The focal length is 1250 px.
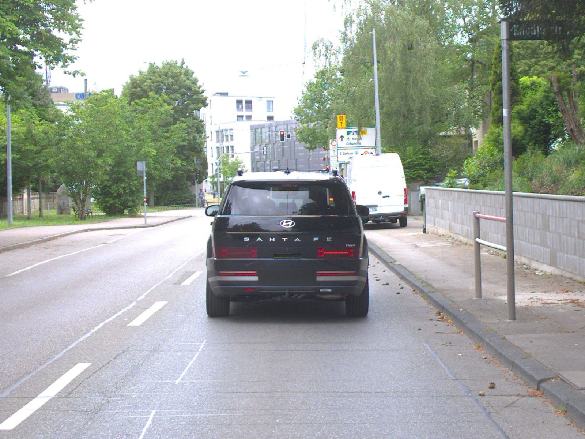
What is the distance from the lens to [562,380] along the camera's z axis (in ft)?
29.3

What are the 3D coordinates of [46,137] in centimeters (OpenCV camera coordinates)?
(-1357, -447, 6930)

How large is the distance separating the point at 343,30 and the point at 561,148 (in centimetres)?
2883

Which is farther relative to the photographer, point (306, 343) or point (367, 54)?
point (367, 54)

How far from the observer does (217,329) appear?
42.5ft

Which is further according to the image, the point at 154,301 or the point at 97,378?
the point at 154,301

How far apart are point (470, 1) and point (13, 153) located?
79.4ft

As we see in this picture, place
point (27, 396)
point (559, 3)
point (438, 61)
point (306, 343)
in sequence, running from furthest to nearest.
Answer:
1. point (438, 61)
2. point (306, 343)
3. point (559, 3)
4. point (27, 396)

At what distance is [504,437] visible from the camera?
23.8ft

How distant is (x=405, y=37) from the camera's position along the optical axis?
55.2 meters

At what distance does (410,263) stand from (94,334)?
10.2 metres

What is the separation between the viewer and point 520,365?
10.0 m

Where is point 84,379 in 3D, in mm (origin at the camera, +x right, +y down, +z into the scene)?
(-1566, 1202, 9475)

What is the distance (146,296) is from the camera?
53.9 feet

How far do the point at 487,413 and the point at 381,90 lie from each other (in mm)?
52683

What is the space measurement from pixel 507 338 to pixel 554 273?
7.14m

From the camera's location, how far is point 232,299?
14118mm

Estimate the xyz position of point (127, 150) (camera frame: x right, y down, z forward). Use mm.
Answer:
(-9477, -3962, 72142)

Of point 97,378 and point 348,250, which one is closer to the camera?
point 97,378

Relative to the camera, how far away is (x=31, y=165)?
213 feet

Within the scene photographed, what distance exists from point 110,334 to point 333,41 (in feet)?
161

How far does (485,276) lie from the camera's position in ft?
60.4

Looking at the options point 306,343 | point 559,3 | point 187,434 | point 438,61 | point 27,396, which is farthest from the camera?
point 438,61
